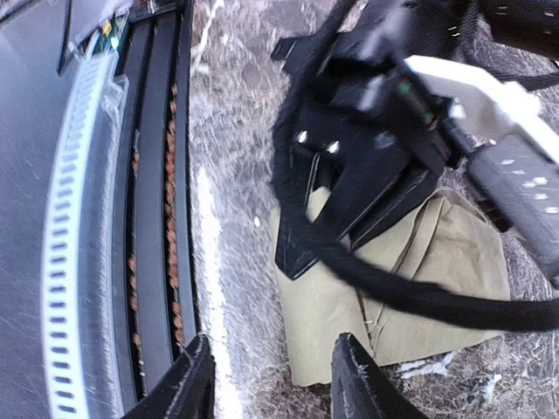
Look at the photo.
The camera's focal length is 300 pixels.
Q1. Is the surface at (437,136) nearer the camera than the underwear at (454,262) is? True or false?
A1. true

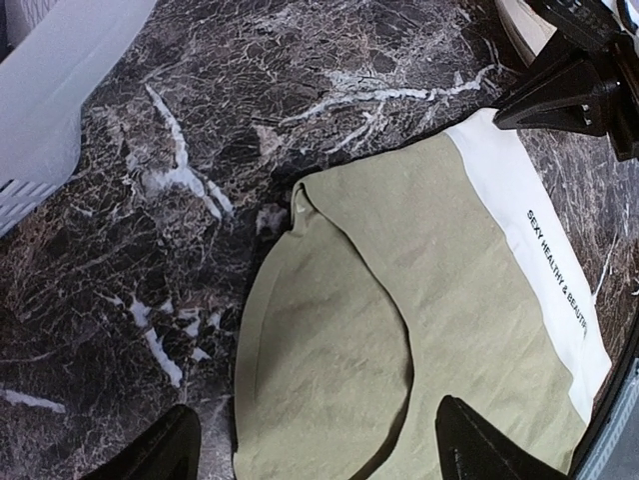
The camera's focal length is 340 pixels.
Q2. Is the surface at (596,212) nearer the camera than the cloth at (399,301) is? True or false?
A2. false

